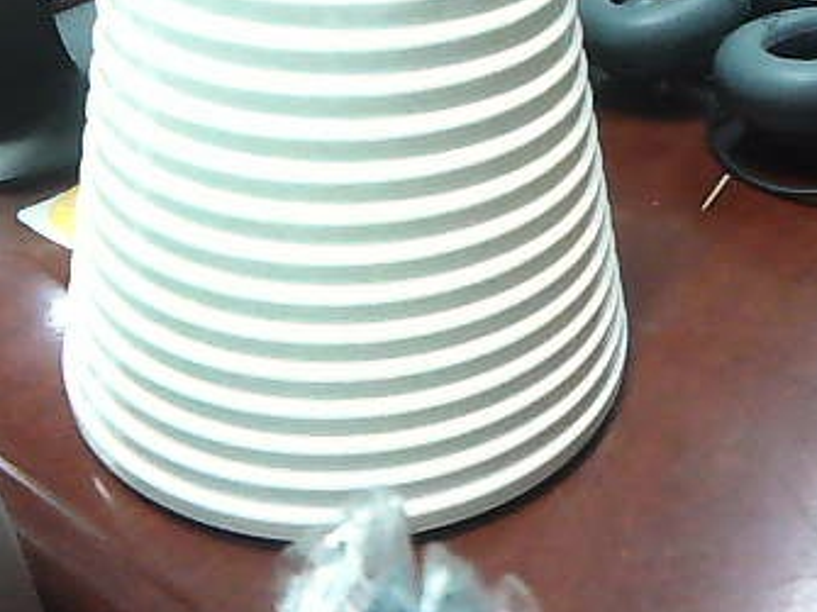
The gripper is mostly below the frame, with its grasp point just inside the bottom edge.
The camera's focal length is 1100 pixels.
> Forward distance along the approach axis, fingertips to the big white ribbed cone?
13.7 centimeters
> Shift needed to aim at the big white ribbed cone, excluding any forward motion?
left: 3.2 centimeters / up: 0.9 centimeters
